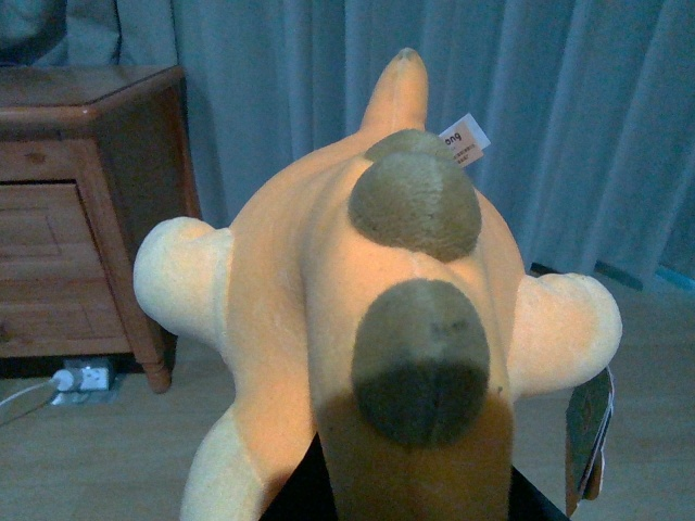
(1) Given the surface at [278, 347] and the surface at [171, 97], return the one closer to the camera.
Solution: The closer one is the surface at [278, 347].
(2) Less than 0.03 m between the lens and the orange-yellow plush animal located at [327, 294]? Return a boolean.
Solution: false
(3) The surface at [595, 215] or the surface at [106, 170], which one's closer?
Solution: I'd say the surface at [106, 170].
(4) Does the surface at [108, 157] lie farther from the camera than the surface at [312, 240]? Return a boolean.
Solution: true
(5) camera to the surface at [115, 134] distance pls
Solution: The surface at [115, 134] sits about 0.562 m away.
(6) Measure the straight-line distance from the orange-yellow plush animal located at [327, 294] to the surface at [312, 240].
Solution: About 0.016 m, straight-line.
